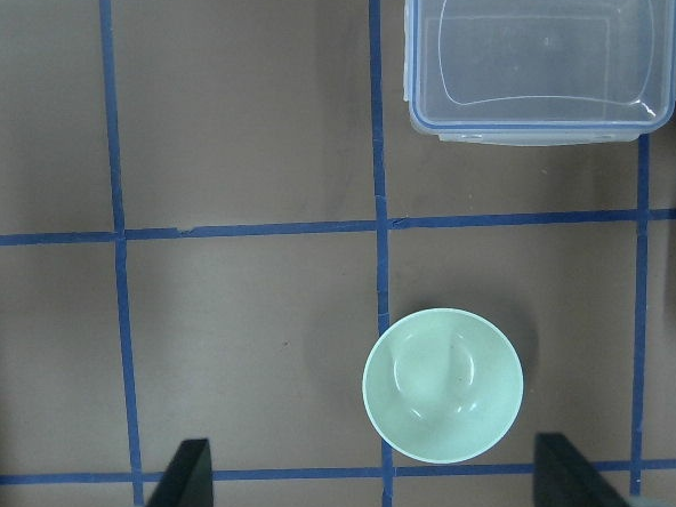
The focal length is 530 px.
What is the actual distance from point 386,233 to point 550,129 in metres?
0.16

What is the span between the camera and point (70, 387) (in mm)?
508

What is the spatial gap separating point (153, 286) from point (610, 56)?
0.43 meters

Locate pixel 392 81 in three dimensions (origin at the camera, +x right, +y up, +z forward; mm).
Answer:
(49, 154, 474)

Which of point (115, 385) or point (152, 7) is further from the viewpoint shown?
point (115, 385)

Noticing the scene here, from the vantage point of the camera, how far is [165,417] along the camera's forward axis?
1.671 ft

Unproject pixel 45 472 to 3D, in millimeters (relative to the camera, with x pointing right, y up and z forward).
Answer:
(-290, -217, 518)

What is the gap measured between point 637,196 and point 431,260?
0.20 metres

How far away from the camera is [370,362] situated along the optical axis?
1.463ft

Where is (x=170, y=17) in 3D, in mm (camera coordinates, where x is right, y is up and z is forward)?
(-150, 212, 473)

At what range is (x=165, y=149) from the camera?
484 mm

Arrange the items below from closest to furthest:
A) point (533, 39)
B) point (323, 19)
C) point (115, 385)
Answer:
1. point (533, 39)
2. point (323, 19)
3. point (115, 385)

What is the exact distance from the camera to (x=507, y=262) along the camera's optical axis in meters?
0.49

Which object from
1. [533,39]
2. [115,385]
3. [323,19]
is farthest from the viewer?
[115,385]

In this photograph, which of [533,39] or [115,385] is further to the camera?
[115,385]

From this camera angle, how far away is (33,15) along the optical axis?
0.47m

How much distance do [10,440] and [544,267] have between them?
541 millimetres

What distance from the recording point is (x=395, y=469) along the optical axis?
51.0 cm

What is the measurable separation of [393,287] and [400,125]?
0.15 m

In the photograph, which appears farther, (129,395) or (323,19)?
(129,395)

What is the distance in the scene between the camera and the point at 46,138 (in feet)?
1.59

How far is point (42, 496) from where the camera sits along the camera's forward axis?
521 millimetres

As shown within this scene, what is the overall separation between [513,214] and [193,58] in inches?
12.71
